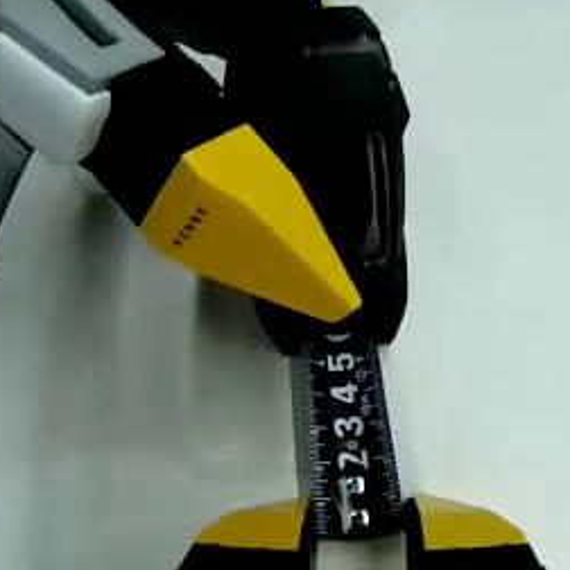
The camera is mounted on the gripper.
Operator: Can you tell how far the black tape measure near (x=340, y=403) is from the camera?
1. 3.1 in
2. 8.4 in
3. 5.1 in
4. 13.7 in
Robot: 3
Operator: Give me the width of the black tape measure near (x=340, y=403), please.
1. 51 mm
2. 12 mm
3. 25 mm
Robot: 3
